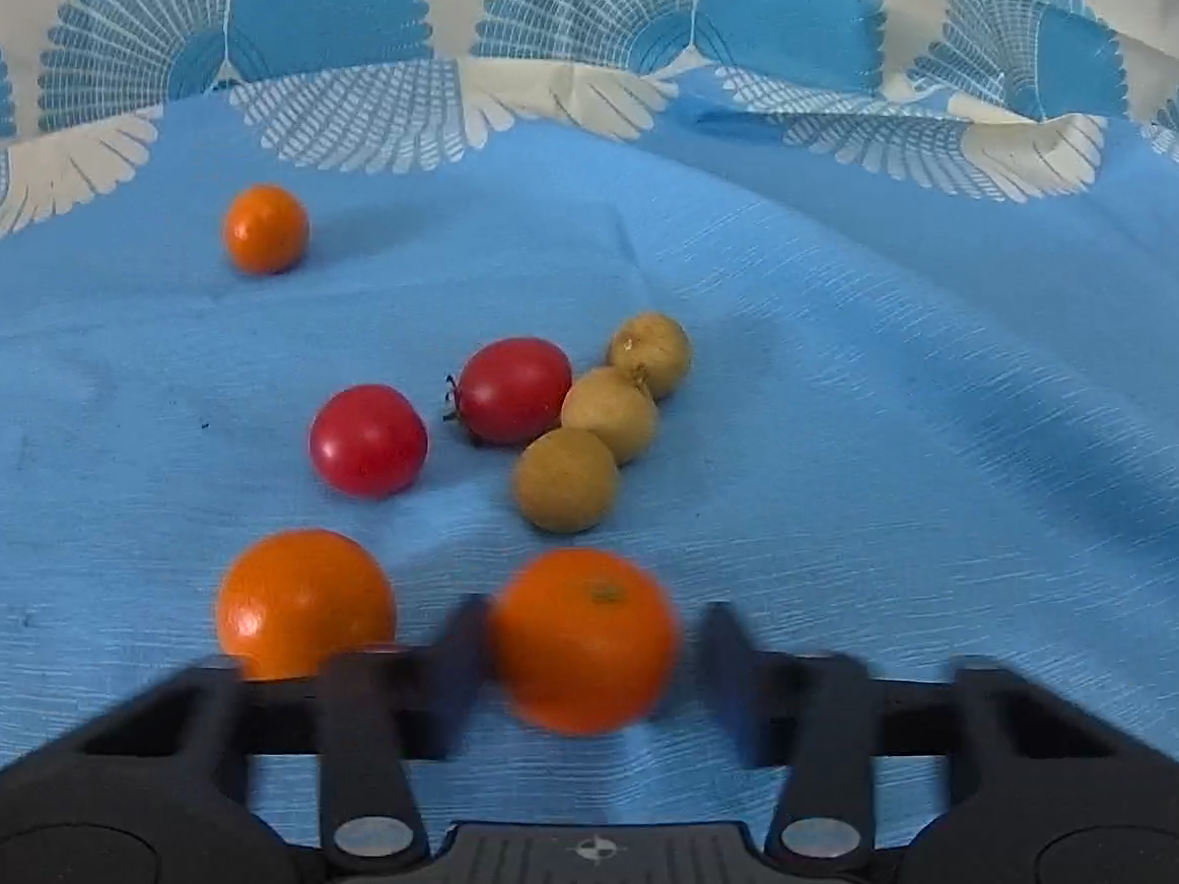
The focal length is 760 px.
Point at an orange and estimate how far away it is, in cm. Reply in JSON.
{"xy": [582, 626], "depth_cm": 12.2}
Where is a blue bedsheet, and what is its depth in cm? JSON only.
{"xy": [1106, 438], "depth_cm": 17.1}
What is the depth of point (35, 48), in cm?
34.2
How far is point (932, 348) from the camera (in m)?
0.208
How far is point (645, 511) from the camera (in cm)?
18.9
